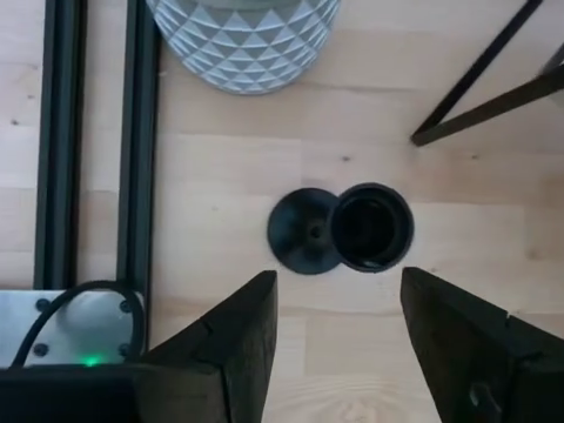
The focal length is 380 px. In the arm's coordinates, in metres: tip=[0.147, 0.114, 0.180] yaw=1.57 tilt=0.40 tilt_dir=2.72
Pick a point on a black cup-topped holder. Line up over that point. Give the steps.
Black cup-topped holder: at (349, 229)
Where the gripper would land: (273, 244)
Offset right in the image ≈ 0.016 m
Offset up in the image ≈ 0.015 m
Image right, in the arm's axes = (cos(yaw), sin(yaw)) = (cos(1.57), sin(1.57)) = (0.001, 1.000)
Image up, in the arm's axes = (-sin(yaw), cos(yaw)) = (-1.000, 0.001)
Move = offset right · image right + offset up · image up = 0.016 · (0.001, 1.000) + 0.015 · (-1.000, 0.001) = (-0.015, 0.016) m
New position = tip + move = (0.147, 0.114) + (-0.015, 0.016) = (0.132, 0.130) m
Distance to move = √((-0.015)² + 0.016²) = 0.022 m
Lined up before the move (within 0.02 m)? 0.022 ≥ 0.02, so no
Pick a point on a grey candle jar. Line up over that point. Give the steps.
Grey candle jar: at (247, 42)
Where the gripper would land: (273, 244)
Offset right in the image ≈ -0.022 m
Offset up in the image ≈ 0.114 m
Image right, in the arm's axes = (cos(yaw), sin(yaw)) = (cos(1.57), sin(1.57)) = (0.001, 1.000)
Image up, in the arm's axes = (-sin(yaw), cos(yaw)) = (-1.000, 0.001)
Move = offset right · image right + offset up · image up = -0.022 · (0.001, 1.000) + 0.114 · (-1.000, 0.001) = (-0.114, -0.022) m
New position = tip + move = (0.147, 0.114) + (-0.114, -0.022) = (0.033, 0.092) m
Distance to move = √((-0.114)² + (-0.022)²) = 0.116 m
Lined up before the move (within 0.02 m)? 0.116 ≥ 0.02, so no
